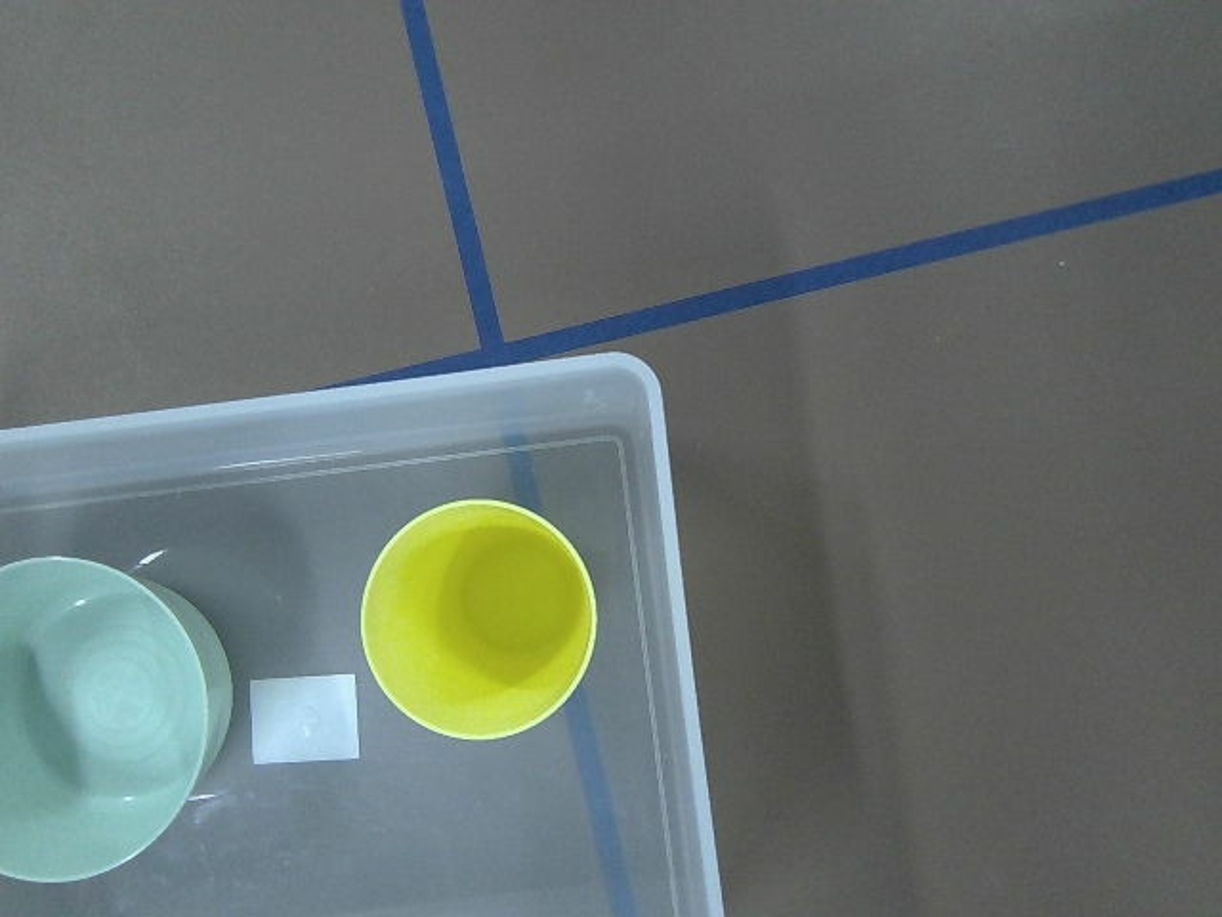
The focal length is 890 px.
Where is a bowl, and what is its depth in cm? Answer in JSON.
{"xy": [96, 719], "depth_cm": 37.1}
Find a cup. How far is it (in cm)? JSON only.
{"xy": [480, 618], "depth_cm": 36.5}
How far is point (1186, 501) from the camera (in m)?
0.36
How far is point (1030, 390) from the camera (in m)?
0.37
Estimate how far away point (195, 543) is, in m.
0.38
